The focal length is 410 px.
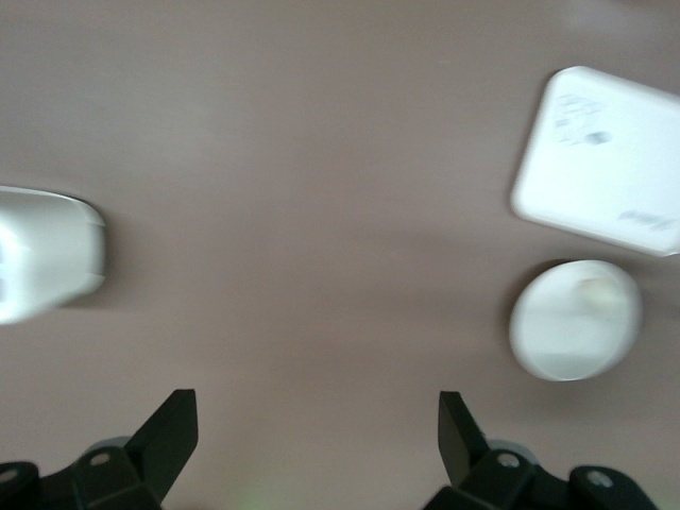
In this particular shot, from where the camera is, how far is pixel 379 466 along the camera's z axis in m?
0.680

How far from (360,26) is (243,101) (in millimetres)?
186

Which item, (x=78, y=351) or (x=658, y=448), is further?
(x=658, y=448)

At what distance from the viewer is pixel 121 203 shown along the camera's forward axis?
1.829ft

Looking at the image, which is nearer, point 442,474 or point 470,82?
point 470,82

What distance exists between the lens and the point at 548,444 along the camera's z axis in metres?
0.710

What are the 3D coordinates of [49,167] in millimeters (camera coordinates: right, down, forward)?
(-388, -122, 539)

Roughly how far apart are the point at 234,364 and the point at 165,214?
241 mm

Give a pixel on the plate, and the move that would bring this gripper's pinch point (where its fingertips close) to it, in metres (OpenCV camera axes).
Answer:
(568, 340), offset (0.375, 0.068, 0.496)

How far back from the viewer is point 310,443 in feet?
2.156

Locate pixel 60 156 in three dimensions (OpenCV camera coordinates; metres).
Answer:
(-0.373, -0.136, 0.538)

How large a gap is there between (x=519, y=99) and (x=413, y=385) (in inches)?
18.09

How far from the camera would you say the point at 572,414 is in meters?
0.704

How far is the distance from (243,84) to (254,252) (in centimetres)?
22.7

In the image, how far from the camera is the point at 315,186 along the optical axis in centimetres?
58.2

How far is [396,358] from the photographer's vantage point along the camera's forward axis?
2.120 feet

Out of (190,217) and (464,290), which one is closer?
(190,217)

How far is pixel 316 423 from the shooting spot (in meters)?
0.652
